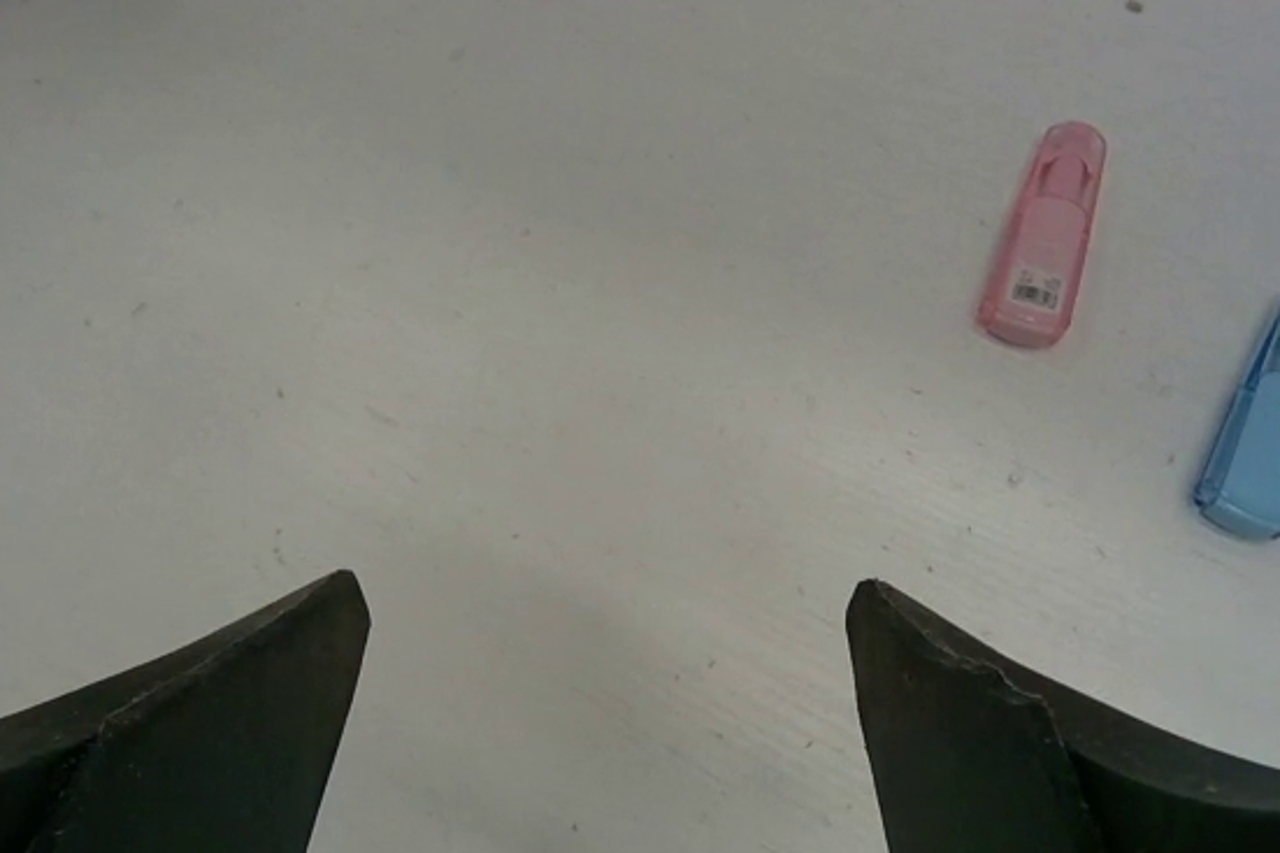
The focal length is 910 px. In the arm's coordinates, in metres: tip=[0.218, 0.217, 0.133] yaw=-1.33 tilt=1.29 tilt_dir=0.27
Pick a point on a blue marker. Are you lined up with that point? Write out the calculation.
Blue marker: at (1253, 489)
Where the gripper would land if it went straight down: (657, 721)
Gap right in the picture ≈ 0.169 m
Gap up in the picture ≈ 0.060 m
Picture right, in the arm's axes = (cos(yaw), sin(yaw)) = (cos(-1.33), sin(-1.33)) = (0.238, -0.971)
Picture up, in the arm's axes = (-sin(yaw), cos(yaw)) = (0.971, 0.238)
Move = gap right × picture right + gap up × picture up = 0.169 × (0.238, -0.971) + 0.060 × (0.971, 0.238) = (0.098, -0.150) m
Target = tip + move = (0.218, 0.217) + (0.098, -0.150) = (0.316, 0.067) m
Distance to move = √(0.098² + (-0.150)²) = 0.179 m
Lined up (within 0.02 m)? 0.179 ≥ 0.02, so no
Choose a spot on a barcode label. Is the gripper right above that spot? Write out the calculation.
Barcode label: at (1037, 289)
Where the gripper would land if it went straight down: (657, 721)
Gap right in the picture ≈ 0.119 m
Gap up in the picture ≈ 0.127 m
Picture right, in the arm's axes = (cos(yaw), sin(yaw)) = (cos(-1.33), sin(-1.33)) = (0.238, -0.971)
Picture up, in the arm's axes = (-sin(yaw), cos(yaw)) = (0.971, 0.238)
Move = gap right × picture right + gap up × picture up = 0.119 × (0.238, -0.971) + 0.127 × (0.971, 0.238) = (0.152, -0.085) m
Target = tip + move = (0.218, 0.217) + (0.152, -0.085) = (0.370, 0.132) m
Distance to move = √(0.152² + (-0.085)²) = 0.174 m
Lined up (within 0.02 m)? 0.174 ≥ 0.02, so no
